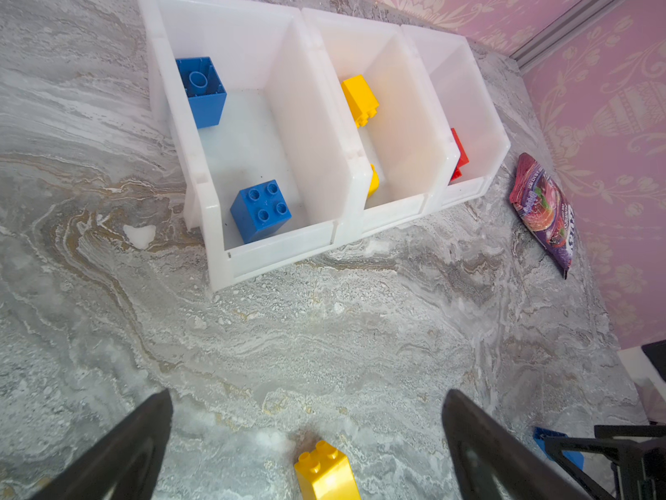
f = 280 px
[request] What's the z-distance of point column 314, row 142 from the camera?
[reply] About 23.6cm.
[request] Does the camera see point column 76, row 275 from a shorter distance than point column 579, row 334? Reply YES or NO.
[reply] YES.
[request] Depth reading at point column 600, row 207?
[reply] About 61.2cm.
